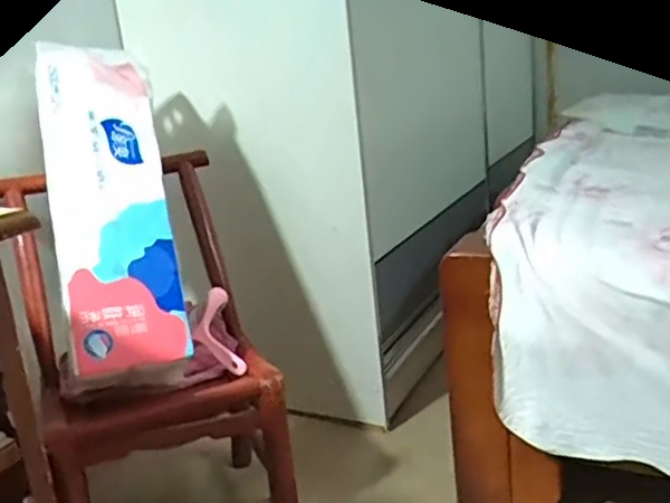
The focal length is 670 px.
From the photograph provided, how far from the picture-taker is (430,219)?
189.7 cm

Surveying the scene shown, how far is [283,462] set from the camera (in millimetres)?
1153

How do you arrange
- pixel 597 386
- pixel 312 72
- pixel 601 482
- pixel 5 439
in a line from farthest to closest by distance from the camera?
pixel 312 72
pixel 601 482
pixel 597 386
pixel 5 439

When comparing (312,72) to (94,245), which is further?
(312,72)

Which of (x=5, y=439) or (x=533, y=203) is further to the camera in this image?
(x=533, y=203)

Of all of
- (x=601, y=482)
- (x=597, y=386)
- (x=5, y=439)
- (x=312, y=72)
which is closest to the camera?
(x=5, y=439)

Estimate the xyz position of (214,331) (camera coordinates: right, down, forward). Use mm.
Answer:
(-214, 142, 1202)

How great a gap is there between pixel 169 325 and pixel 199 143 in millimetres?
499

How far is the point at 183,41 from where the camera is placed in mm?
1383

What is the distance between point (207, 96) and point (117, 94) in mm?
313

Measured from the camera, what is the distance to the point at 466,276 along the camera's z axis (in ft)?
3.403

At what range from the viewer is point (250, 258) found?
1448 mm

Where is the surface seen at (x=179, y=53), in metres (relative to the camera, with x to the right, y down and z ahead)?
(-0.323, -0.411, 1.400)

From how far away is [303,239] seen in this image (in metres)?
1.351

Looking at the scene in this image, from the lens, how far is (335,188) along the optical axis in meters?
1.270

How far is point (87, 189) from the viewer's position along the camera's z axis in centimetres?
108.1

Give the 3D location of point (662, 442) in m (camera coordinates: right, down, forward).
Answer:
(0.478, 0.277, 0.983)

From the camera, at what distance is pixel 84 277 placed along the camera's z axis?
3.361ft

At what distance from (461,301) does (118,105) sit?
642 millimetres

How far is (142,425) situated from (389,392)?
0.533 metres

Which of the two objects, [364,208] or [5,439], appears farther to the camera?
[364,208]

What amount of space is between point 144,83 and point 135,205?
219 mm

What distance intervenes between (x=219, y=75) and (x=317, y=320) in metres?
0.541
